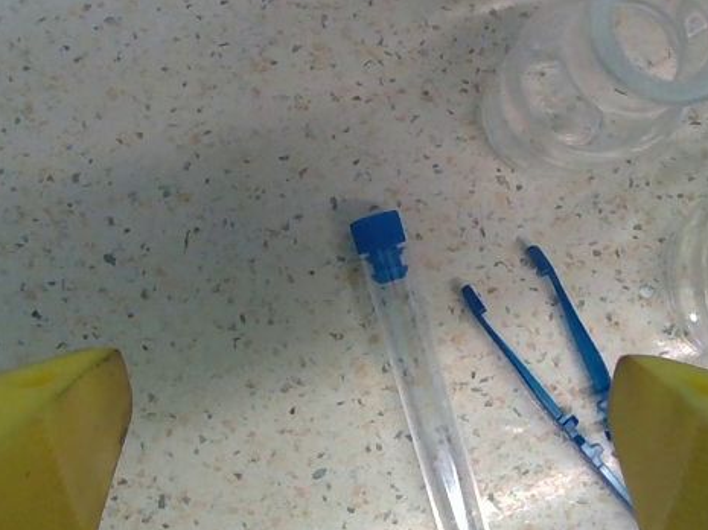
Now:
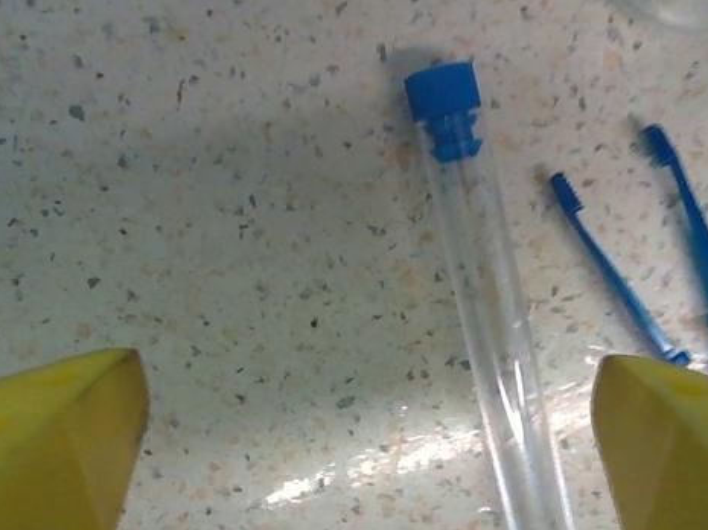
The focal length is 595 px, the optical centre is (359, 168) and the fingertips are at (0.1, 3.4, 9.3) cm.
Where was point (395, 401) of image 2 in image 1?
[357, 470]
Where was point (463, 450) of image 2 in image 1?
[412, 507]
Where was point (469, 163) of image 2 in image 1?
[400, 282]
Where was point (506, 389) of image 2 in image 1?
[442, 454]
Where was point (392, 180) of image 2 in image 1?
[345, 297]
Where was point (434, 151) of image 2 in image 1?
[374, 275]
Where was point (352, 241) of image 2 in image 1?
[318, 345]
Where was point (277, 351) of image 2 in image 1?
[265, 435]
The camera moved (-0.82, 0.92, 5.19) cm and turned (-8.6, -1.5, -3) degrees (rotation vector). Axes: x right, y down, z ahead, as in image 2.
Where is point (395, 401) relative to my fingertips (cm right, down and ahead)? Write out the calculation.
Same point in image 1: (357, 470)
Lens distortion: small
Without the rotation = (357, 470) rotated by (8.6, 1.5, 3) degrees = (360, 365)
Disparity in y = 365 - 401 = -36 px
Pixels from centre = 365 - 168 = 197 px
Depth = (focal length * move down - pixels from centre * move ahead) / disparity = (595 * 0.92 - 197 * 5.19) / (-36) = (547.4 - 1022.43) / (-36) = -475.03 / (-36) = 13.2 cm
Right of the camera = (x - centre x) * depth / focal length = (395 - 359) * 13.2 / 595 = 0.8 cm
Down from the camera = (y - centre y) * depth / focal length = (401 - 168) * 13.2 / 595 = 5.2 cm
Offset = (right, down, depth) - fingertips = (0.8, 5.2, 13.2) - (0.1, 3.4, 9.3) = (0.7, 1.8, 3.9) cm
Is that point where the fingertips would close? no
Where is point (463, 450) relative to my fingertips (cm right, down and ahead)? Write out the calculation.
Same point in image 1: (412, 507)
Lens distortion: small
Without the rotation = (412, 507) rotated by (8.6, 1.5, 3) degrees = (409, 400)
Disparity in x = 409 - 463 = -54 px
Pixels from centre = 409 - 359 = 50 px
Depth = (focal length * move right - pixels from centre * move ahead) / disparity = (595 * (-0.82) - 50 * 5.19) / (-54) = (-487.9 - 259.5) / (-54) = -747.4 / (-54) = 13.8 cm
Right of the camera = (x - centre x) * depth / focal length = (463 - 359) * 13.8 / 595 = 2.4 cm
Down from the camera = (y - centre y) * depth / focal length = (450 - 168) * 13.8 / 595 = 6.5 cm
Offset = (right, down, depth) - fingertips = (2.4, 6.5, 13.8) - (0.1, 3.4, 9.3) = (2.3, 3.1, 4.5) cm
Is that point where the fingertips would close? no
